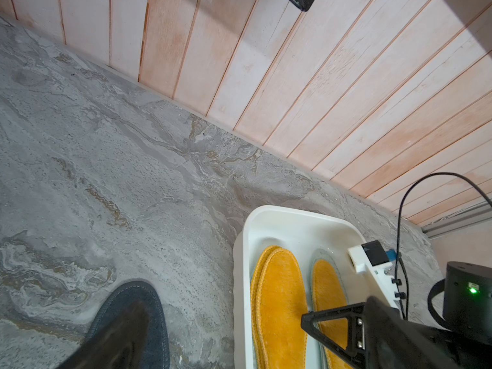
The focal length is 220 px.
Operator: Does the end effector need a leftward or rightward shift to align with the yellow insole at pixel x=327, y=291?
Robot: right
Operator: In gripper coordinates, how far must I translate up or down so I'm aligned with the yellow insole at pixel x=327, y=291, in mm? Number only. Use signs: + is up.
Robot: -209
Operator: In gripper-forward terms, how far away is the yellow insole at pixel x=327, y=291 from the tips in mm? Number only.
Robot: 175
